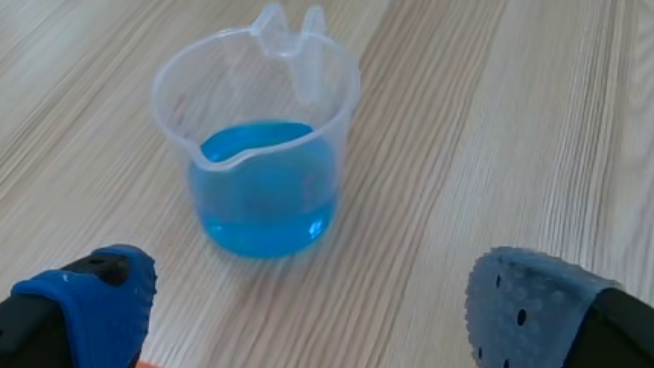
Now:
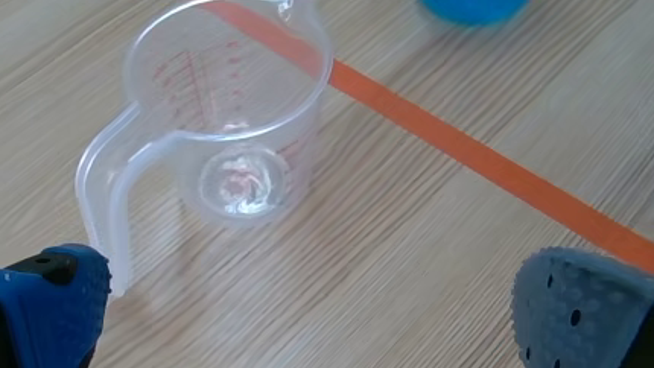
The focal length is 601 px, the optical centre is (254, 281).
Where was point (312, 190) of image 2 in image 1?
out of view
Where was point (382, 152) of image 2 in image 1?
out of view
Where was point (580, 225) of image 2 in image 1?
out of view
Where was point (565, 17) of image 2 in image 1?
[383, 209]
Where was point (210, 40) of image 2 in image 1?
out of view
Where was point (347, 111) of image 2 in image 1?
out of view
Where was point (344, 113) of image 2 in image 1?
out of view
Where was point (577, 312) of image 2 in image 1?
on the gripper
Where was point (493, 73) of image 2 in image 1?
[328, 316]
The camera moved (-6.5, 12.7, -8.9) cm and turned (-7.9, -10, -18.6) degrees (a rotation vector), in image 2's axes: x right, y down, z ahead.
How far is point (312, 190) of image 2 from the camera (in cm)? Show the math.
In image 1: out of view, so can't triangulate
Estimated depth ≈ 33.7 cm
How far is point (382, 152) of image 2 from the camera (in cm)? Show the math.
In image 1: out of view, so can't triangulate
Estimated depth ≈ 34.7 cm
